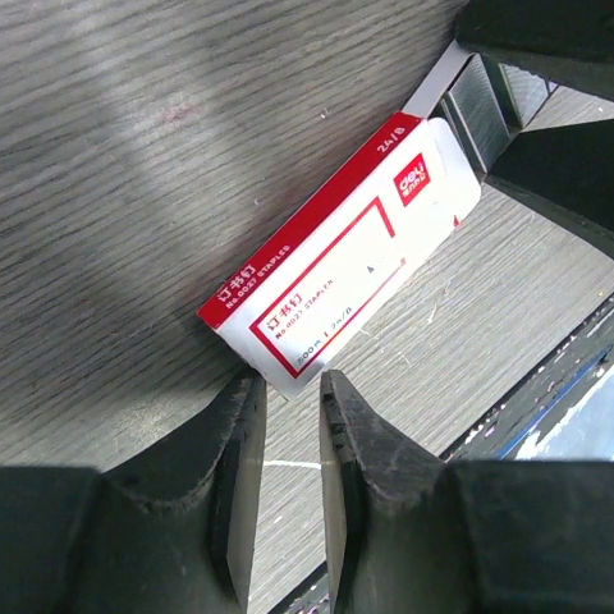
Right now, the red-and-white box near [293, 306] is 0.029 m from the gripper tips.
